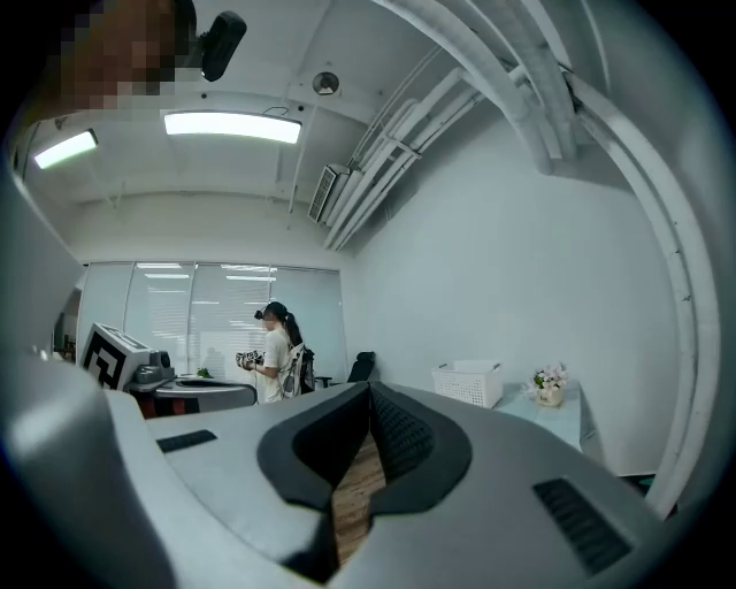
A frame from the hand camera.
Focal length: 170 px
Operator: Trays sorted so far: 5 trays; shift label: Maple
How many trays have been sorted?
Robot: 5 trays have been sorted so far.
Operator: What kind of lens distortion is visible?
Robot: Fisheye, with dark rounded corners
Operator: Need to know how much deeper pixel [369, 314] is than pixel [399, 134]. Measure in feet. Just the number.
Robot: 4.5
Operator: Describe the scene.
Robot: A grey gripper with black textured pads fills the foreground of a white room with exposed ceiling pipes. A person wearing head-mounted gear and a backpack stands near glass panels in the back. To the right, a white basket and a pot of flowers sit by the wall.
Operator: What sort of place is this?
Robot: An indoor office or lab room
